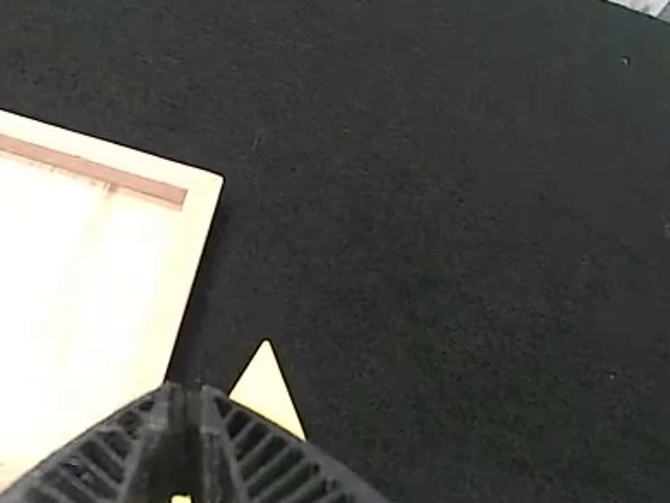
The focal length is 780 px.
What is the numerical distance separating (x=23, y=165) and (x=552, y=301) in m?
0.170

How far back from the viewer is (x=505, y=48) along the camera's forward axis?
0.331m

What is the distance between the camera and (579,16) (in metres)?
0.360

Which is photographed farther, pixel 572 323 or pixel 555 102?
pixel 555 102

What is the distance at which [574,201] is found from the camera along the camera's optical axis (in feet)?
0.941

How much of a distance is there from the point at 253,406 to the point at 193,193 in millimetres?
70

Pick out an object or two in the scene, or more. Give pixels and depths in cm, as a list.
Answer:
- tray (43,138): 23.3 cm
- yellow triangle (265,385): 20.8 cm

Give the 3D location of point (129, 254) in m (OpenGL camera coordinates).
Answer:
(-0.059, -0.001, -0.220)

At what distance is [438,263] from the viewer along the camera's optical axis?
25.3cm

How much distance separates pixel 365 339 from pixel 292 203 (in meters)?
0.052

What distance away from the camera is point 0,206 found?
0.218 metres

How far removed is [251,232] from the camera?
9.41 inches

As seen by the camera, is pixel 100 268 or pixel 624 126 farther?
pixel 624 126

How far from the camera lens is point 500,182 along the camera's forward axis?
28.2cm

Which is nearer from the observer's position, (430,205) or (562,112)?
(430,205)

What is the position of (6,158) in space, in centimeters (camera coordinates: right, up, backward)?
(-10.0, 2.8, -22.8)

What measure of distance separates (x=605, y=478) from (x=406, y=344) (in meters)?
0.064

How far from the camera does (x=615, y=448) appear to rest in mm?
230
